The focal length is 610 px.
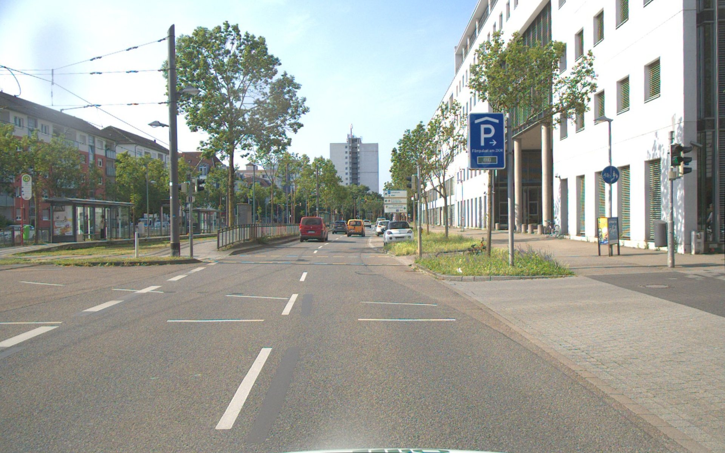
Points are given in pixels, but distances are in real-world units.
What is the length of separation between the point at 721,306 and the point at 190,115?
26282 mm

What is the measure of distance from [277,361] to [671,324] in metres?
5.77

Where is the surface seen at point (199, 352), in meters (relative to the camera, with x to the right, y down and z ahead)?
(-1.98, 1.45, 7.18)

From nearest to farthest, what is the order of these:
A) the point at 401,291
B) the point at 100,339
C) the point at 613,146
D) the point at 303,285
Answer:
the point at 100,339, the point at 401,291, the point at 303,285, the point at 613,146

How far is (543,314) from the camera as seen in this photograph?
33.7ft

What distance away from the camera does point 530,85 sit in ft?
65.9

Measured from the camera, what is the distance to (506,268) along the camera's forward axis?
16.4m

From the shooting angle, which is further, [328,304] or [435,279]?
[435,279]

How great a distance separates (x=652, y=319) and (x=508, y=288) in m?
4.92

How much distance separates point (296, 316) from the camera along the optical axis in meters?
10.2

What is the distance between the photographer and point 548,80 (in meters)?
19.5

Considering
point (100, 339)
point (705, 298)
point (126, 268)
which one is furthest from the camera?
point (126, 268)

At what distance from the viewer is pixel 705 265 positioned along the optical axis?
16336 millimetres

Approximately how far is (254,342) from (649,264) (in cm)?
1334

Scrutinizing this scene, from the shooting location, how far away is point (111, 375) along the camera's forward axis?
242 inches

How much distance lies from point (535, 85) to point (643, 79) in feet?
21.5

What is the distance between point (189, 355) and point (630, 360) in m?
5.05

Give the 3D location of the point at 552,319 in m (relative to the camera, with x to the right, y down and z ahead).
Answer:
(2.93, 1.47, 9.71)

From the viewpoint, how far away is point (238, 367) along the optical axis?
6.50 m

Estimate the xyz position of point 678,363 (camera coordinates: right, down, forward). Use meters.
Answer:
(3.38, 1.47, 6.64)

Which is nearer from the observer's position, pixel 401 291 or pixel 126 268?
pixel 401 291

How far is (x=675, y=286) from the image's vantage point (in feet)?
41.8

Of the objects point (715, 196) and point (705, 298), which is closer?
point (705, 298)
